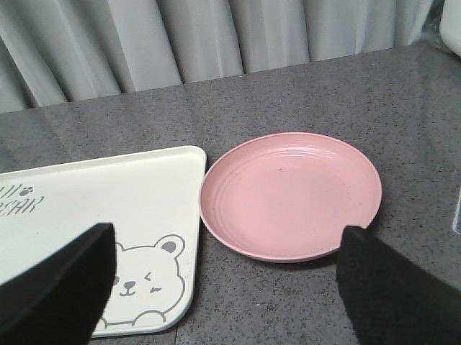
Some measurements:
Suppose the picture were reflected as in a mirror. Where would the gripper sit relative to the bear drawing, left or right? left
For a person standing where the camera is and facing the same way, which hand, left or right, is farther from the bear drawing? right
